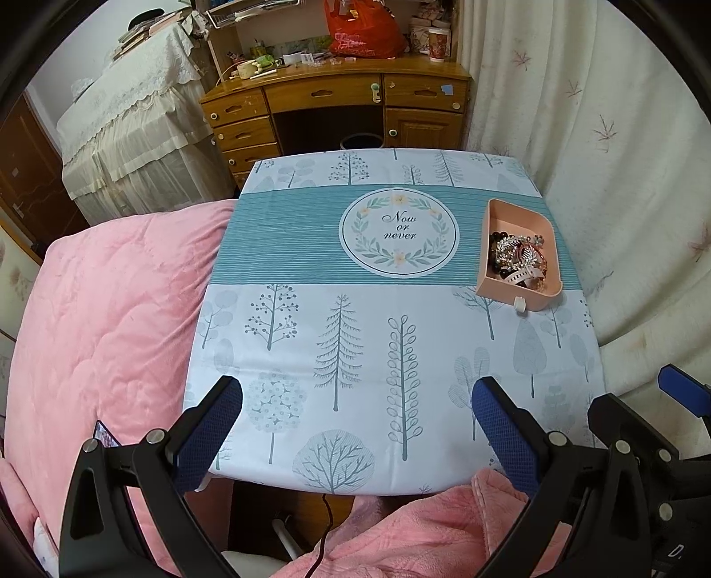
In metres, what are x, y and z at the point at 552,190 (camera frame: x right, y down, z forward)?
(0.421, -0.234, 0.432)

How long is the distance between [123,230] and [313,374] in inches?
39.46

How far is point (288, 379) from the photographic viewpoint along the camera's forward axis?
35.1 cm

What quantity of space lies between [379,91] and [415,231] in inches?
32.53

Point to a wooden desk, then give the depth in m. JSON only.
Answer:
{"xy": [337, 102], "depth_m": 0.918}

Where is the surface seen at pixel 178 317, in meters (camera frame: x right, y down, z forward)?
(-0.432, 0.039, 0.574)

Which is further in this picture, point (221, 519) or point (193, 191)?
point (193, 191)

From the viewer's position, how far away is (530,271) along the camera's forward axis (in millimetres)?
328

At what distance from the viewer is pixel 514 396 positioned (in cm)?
30.8

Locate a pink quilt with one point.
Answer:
(111, 311)

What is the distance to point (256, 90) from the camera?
85.3 cm

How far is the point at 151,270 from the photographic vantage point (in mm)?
641

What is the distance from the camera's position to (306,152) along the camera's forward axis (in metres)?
1.379

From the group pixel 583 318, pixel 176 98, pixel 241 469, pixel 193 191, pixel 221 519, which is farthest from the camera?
pixel 193 191

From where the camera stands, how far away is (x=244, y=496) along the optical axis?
790 millimetres

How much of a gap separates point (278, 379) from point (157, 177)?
4.980 ft

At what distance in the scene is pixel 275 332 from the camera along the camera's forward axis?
384 millimetres

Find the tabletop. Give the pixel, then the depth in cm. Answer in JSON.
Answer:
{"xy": [310, 355], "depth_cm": 36.4}

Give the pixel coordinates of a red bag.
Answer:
(365, 31)

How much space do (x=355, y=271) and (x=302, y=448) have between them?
0.265m

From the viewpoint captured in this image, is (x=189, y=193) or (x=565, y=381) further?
(x=189, y=193)
